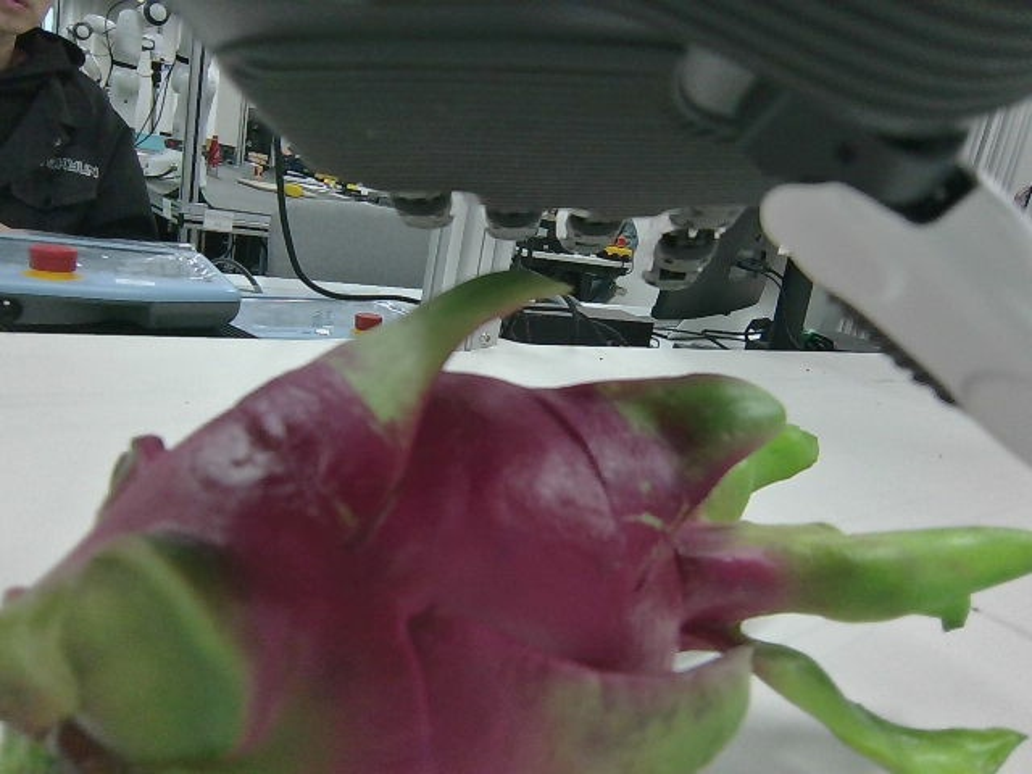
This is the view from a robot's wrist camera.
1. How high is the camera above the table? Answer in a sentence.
It's 5.4 inches up.
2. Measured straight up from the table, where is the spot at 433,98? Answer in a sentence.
It's 5.6 inches up.
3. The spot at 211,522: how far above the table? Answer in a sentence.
Its height is 3.4 inches.
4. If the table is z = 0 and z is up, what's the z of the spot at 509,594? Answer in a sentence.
Its height is 3.1 inches.
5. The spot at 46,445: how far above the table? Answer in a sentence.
Its height is 0.0 inches.
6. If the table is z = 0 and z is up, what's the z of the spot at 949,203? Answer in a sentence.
Its height is 5.6 inches.
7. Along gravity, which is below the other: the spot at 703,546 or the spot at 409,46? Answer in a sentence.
The spot at 703,546 is lower.
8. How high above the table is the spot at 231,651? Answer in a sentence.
It's 3.0 inches up.
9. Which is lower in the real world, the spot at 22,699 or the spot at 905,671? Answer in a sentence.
It's the spot at 905,671.
